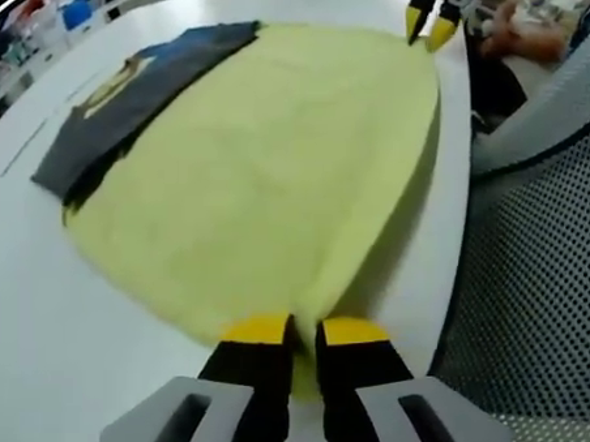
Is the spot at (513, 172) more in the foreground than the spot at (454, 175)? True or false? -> true
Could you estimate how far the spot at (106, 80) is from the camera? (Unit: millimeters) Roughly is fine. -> around 323 mm
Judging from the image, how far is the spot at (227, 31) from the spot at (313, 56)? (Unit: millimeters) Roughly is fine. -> around 155 mm
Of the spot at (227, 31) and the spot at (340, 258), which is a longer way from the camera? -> the spot at (227, 31)
